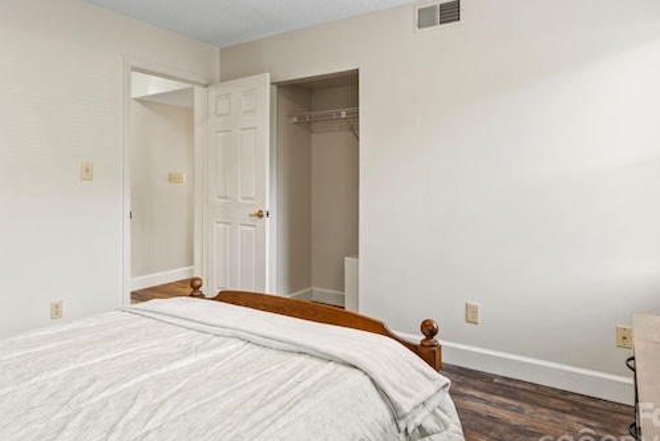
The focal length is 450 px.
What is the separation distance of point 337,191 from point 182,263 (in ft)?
8.01

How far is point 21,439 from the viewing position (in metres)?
1.03

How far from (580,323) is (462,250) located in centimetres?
78

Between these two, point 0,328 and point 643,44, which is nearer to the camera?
point 643,44

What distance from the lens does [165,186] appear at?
543 centimetres

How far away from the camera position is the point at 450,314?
296 centimetres

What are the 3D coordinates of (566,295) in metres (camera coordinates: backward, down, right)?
(-2.54, 0.43, 1.36)

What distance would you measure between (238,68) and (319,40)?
0.91 metres

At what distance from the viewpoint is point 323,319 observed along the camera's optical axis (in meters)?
1.90

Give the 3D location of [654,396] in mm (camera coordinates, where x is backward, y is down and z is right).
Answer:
(-927, 366, 676)

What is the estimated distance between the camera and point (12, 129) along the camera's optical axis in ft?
9.18

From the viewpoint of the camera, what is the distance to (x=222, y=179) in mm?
3942

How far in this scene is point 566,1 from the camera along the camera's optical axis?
2.44 meters

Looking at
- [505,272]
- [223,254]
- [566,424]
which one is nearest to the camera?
[566,424]

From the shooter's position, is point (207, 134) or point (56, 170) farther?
point (207, 134)

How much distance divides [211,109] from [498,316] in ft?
9.50

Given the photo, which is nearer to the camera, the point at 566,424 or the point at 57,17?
the point at 566,424

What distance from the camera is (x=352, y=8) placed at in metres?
3.09

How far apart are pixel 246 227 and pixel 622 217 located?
268 centimetres

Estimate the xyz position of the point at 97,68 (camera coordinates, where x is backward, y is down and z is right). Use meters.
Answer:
(-3.19, -1.08, -1.64)

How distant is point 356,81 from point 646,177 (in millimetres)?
2484

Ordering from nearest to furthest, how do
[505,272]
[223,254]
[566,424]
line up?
[566,424]
[505,272]
[223,254]

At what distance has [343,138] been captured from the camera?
427 centimetres
